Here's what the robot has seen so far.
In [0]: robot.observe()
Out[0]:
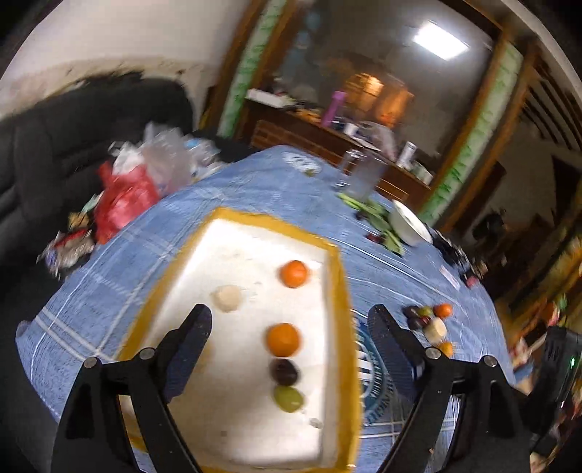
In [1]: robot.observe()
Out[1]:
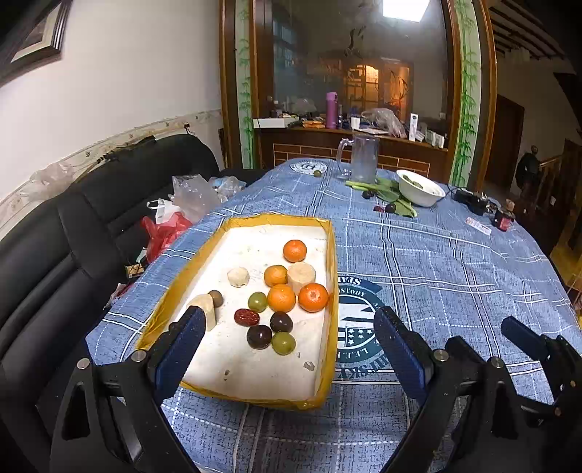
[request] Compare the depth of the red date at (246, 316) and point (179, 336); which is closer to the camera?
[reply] point (179, 336)
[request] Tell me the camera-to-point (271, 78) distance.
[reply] 1239 millimetres
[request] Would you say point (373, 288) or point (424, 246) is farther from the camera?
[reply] point (424, 246)
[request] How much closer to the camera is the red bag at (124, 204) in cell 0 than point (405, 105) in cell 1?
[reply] 543 millimetres
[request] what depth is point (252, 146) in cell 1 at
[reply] 1543 millimetres
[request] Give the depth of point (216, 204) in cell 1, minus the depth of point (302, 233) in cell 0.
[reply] 506 millimetres
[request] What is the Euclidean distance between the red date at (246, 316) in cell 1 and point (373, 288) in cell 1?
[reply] 176 millimetres
